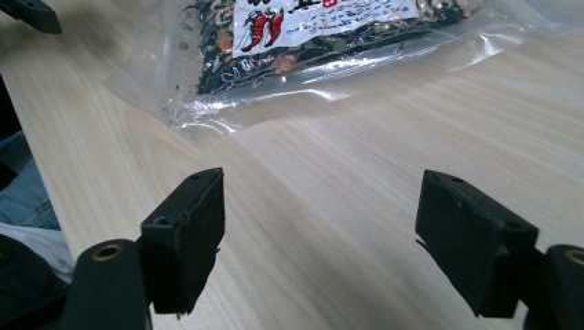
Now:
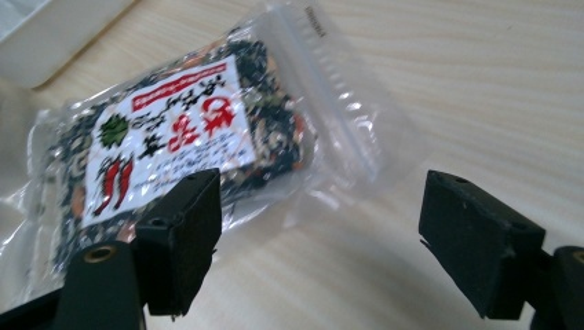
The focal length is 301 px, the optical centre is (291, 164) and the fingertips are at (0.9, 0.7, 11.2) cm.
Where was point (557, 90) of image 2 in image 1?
out of view
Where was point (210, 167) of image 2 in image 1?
[372, 18]
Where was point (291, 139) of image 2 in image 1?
[456, 3]
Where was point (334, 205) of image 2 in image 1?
[516, 41]
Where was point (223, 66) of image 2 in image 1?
out of view
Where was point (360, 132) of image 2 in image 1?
out of view
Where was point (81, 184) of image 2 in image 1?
[227, 30]
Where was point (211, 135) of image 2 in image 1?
out of view
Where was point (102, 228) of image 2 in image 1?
[253, 60]
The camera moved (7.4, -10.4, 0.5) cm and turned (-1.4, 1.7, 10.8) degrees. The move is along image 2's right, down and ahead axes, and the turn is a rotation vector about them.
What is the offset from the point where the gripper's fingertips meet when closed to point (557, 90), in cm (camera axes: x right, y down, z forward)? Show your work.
In image 1: out of view, so can't triangulate
Depth by eye ~ 14.9 cm
Right of the camera = (x - centre x) * depth / focal length = (557 - 291) * 14.9 / 301 = 13.2 cm
Down from the camera = (y - centre y) * depth / focal length = (90 - 164) * 14.9 / 301 = -3.7 cm
Offset = (right, down, depth) - fingertips = (13.2, -3.7, 14.9) - (0.9, 0.7, 11.2) = (12.3, -4.4, 3.7) cm
Is that point where the fingertips would close? no
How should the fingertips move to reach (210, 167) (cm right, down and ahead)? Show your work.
In image 1: (372, 18)
Lens distortion: small
Corrected for the turn = (372, 18) rotated by (1.4, -1.7, -10.8) degrees = (334, -2)
Disparity in y = -2 - 167 = -169 px
Pixels from centre = -2 - 164 = -166 px
Depth = (focal length * move down - pixels from centre * move ahead) / disparity = (301 * (-10.4) - (-166) * 0.5) / (-169) = (-3130.4 - (-83)) / (-169) = -3047.4 / (-169) = 18.0 cm
Right of the camera = (x - centre x) * depth / focal length = (210 - 291) * 18.0 / 301 = -4.8 cm
Down from the camera = (y - centre y) * depth / focal length = (167 - 164) * 18.0 / 301 = 0.2 cm
Offset = (right, down, depth) - fingertips = (-4.8, 0.2, 18.0) - (0.9, 0.7, 11.2) = (-5.7, -0.5, 6.8) cm
Is that point where the fingertips would close? no
